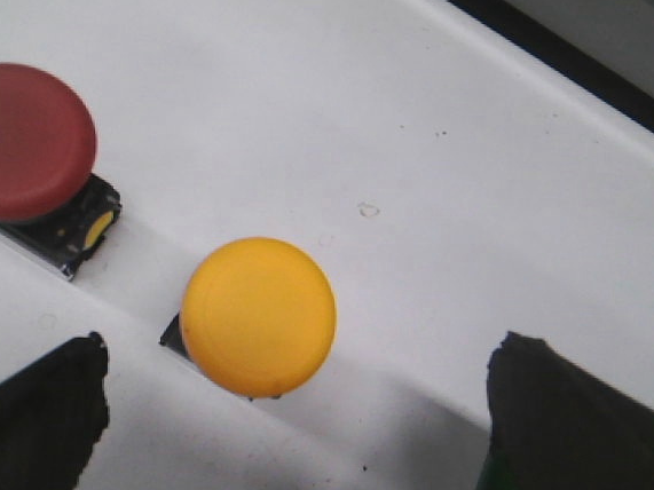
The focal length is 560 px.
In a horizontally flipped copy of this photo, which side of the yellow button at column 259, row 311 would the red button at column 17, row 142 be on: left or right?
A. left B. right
B
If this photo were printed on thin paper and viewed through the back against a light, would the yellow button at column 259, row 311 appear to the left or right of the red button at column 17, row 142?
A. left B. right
A
